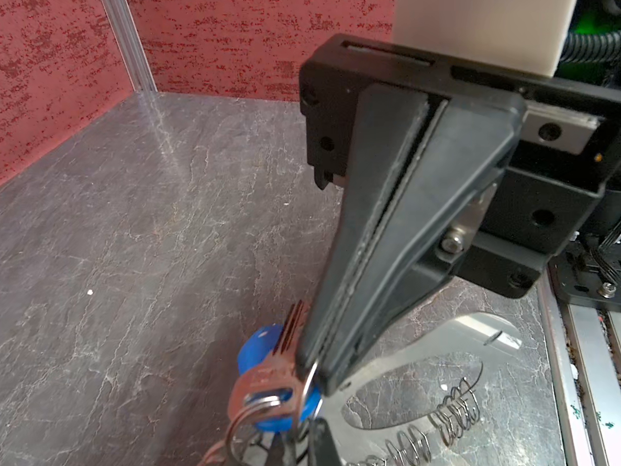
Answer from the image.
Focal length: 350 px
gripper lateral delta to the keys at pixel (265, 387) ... Left 9 mm.
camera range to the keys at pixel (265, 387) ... 89 mm.
